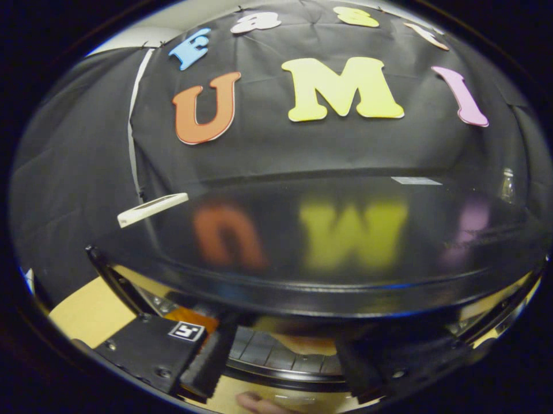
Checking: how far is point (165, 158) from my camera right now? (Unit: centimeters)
I'd estimate 67.7 cm.
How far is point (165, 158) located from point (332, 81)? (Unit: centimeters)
Approximately 73.5 cm.
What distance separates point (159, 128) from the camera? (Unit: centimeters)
It's roughly 65.6 cm from the lens.
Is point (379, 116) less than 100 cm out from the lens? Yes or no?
Yes
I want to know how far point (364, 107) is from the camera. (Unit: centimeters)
43.4 cm from the camera.
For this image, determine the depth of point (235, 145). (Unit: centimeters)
Point (235, 145) sits about 57.5 cm away.
